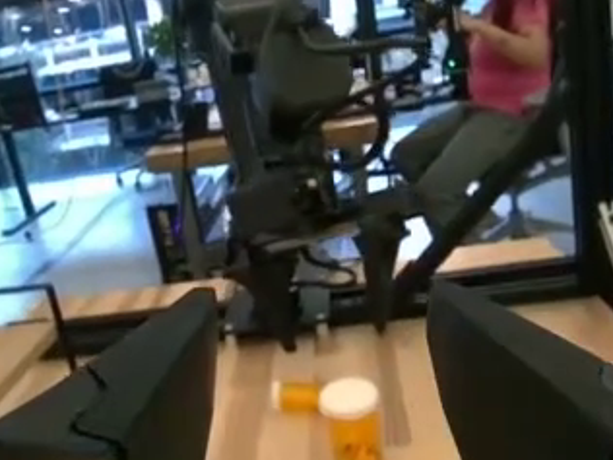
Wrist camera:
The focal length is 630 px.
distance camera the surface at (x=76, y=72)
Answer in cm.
around 430.5 cm
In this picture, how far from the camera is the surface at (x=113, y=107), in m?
around 4.324 m
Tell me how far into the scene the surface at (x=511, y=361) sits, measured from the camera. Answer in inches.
around 3.1 in
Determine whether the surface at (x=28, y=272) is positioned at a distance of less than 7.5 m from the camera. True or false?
true
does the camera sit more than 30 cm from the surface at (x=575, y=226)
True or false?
true
